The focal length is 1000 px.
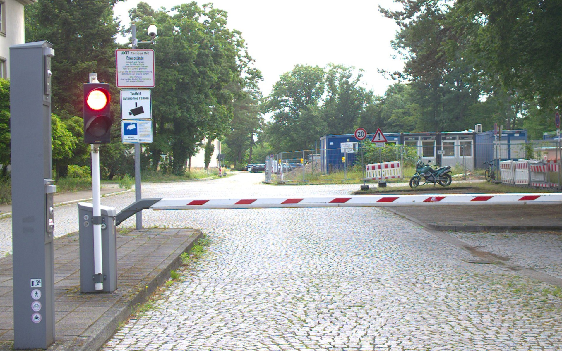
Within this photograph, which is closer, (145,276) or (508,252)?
(145,276)

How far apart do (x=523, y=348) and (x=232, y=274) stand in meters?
6.09

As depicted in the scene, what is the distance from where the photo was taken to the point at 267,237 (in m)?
19.6

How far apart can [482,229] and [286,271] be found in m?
9.57

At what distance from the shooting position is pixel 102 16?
59.8 metres

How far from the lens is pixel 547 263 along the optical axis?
15.3m

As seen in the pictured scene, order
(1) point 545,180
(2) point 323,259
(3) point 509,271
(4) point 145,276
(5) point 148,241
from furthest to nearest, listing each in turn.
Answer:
(1) point 545,180, (5) point 148,241, (2) point 323,259, (3) point 509,271, (4) point 145,276

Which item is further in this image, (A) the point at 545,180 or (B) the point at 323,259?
(A) the point at 545,180

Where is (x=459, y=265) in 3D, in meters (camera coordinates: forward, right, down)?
(14.92, 2.69, 1.38)

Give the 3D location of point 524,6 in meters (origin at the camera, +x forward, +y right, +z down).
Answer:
(26.49, 6.49, -4.35)

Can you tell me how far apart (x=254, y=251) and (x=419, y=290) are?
5493 millimetres

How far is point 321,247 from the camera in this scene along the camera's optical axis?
58.5 feet

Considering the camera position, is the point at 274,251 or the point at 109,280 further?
the point at 274,251

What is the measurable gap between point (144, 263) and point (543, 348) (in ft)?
21.4

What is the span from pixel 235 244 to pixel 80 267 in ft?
18.5

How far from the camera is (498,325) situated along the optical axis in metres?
8.96

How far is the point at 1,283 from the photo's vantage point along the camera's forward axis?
1111 cm

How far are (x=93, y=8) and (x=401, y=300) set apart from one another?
53.1 metres

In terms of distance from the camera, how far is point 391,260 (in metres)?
15.5

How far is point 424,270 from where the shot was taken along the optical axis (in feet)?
45.7

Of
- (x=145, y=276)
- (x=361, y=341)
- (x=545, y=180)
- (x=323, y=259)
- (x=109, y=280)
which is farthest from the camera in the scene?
(x=545, y=180)

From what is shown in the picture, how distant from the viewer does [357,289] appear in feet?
38.3

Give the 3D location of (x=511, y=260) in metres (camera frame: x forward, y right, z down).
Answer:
(16.43, 3.81, 1.43)
